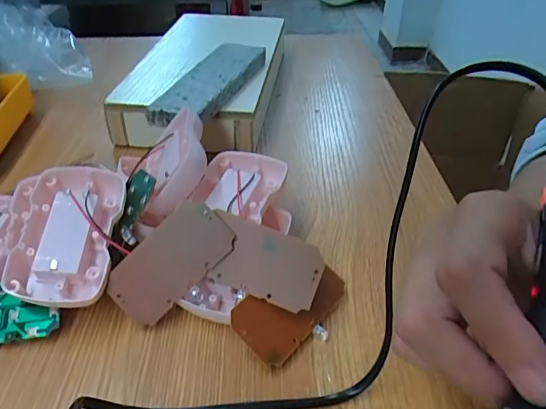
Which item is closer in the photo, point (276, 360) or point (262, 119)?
point (276, 360)

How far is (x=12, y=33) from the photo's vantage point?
49.8 centimetres

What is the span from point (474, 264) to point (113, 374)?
185mm

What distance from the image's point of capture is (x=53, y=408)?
0.221 metres

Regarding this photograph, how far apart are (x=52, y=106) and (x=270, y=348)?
1.207 feet

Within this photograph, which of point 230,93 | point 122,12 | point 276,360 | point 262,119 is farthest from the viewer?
point 122,12

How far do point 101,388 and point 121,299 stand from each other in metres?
0.048

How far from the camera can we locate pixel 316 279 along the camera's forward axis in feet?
0.823

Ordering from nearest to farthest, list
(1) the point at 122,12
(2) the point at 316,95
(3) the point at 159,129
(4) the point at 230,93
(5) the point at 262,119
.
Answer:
(3) the point at 159,129
(4) the point at 230,93
(5) the point at 262,119
(2) the point at 316,95
(1) the point at 122,12

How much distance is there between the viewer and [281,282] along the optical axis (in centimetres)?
25.3

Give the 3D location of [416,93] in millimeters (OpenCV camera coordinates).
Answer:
(320, -249, 1040)

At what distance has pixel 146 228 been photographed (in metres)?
0.281

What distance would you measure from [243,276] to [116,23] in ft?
3.176

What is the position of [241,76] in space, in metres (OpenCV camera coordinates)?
(-0.028, -0.114, 0.407)

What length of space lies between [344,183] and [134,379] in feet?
0.708

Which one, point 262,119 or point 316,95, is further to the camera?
point 316,95

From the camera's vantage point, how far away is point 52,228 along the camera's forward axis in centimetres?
26.6

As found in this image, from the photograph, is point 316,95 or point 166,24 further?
point 166,24

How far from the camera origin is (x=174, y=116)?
34.7 centimetres

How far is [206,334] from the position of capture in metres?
0.257

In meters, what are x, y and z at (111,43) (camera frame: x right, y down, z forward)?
(-0.217, -0.217, 0.607)

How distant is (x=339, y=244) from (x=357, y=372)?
3.93 inches

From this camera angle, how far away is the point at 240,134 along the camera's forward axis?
38.9cm
